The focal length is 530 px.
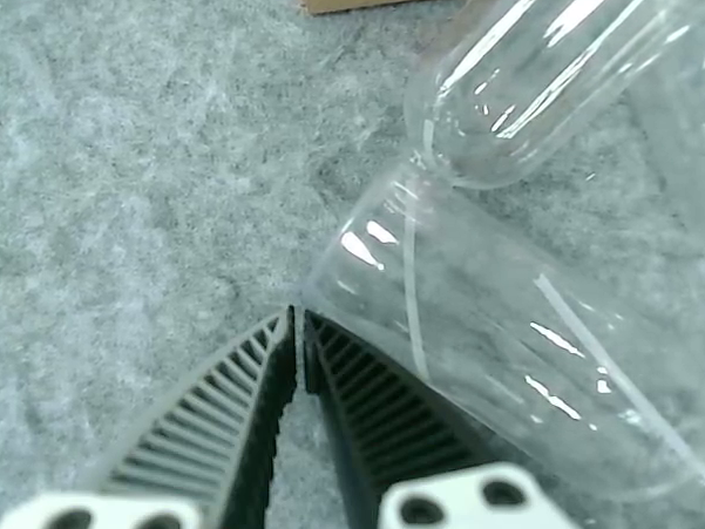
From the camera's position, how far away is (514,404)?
0.450ft

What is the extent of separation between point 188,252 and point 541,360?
10.1 cm

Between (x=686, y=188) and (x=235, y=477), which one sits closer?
(x=235, y=477)

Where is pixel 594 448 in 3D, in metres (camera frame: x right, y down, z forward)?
(0.061, 0.046, 0.133)

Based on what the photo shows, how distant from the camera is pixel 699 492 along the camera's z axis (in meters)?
0.13

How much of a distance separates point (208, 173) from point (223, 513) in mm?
103

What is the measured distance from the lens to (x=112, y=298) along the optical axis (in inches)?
5.94

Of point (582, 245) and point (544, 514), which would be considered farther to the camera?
point (582, 245)

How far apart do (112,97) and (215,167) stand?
0.128ft

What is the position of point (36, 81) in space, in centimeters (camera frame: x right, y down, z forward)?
(-9.6, -5.6, 16.1)

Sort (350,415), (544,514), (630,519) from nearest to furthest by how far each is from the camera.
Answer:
(544,514)
(350,415)
(630,519)

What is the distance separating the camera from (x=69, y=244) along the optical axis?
154 mm

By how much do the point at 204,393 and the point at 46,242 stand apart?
0.09 m

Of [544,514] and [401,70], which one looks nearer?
[544,514]

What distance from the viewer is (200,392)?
0.330 feet

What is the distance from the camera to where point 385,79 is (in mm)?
153

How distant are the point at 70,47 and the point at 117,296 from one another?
7.8 cm

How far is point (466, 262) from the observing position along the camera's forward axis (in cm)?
14.2

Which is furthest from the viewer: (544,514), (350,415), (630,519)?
(630,519)

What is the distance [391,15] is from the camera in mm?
155

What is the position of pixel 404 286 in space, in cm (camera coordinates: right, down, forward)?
(1.4, 0.6, 14.3)

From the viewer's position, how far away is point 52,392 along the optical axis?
0.15 m

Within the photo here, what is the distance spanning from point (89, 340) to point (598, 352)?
0.14m
